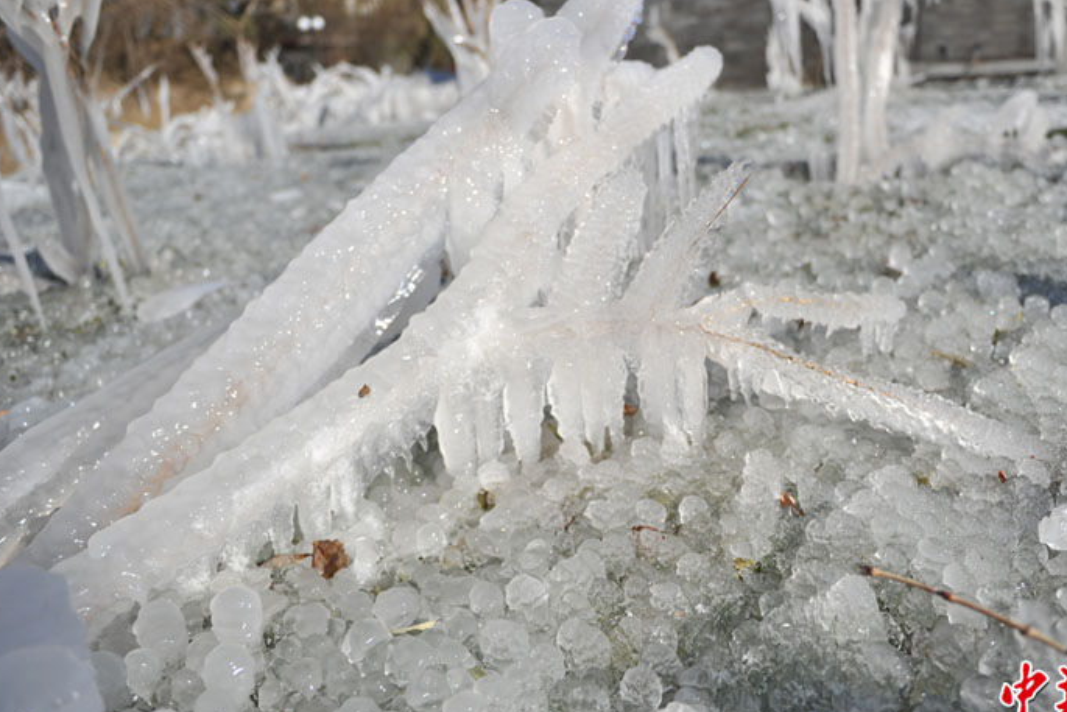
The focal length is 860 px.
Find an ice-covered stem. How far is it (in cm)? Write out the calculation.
Location: (394, 384)
Endpoints: (91, 613), (717, 70)
Size in pixels = √((717 − 91)² + (613 − 70)²) = 829 px
True size ≈ 38.4 cm
Distance = focal length × true size / size in pixels = 860 × 38.4 / 829 = 39.8 cm
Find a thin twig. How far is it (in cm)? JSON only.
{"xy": [975, 608], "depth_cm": 32.1}
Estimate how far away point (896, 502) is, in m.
0.394
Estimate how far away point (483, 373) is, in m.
0.415
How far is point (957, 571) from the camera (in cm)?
35.3
